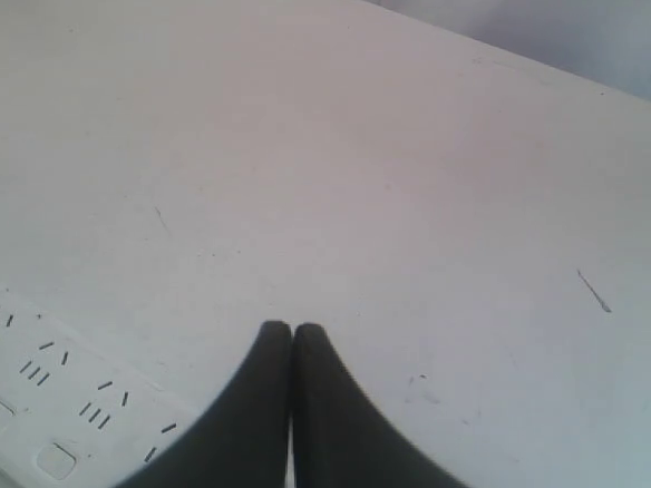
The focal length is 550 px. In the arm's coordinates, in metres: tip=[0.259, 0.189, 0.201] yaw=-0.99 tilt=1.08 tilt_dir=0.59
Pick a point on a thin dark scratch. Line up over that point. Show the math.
Thin dark scratch: pixel (594, 290)
Going straight down, the gripper lands: below the picture
Gap right in the picture ≈ 0.193 m
Gap up in the picture ≈ 0.143 m
Picture right, in the arm's axes = (cos(yaw), sin(yaw)) = (cos(-0.99), sin(-0.99)) = (0.549, -0.836)
Picture up, in the arm's axes = (-sin(yaw), cos(yaw)) = (0.836, 0.549)
Move = gap right × picture right + gap up × picture up = 0.193 × (0.549, -0.836) + 0.143 × (0.836, 0.549) = (0.226, -0.083) m
Target = tip + move = (0.259, 0.189) + (0.226, -0.083) = (0.485, 0.106) m
Distance to move = √(0.226² + (-0.083)²) = 0.241 m
Lined up already (within 0.02 m)? 0.241 ≥ 0.02, so no
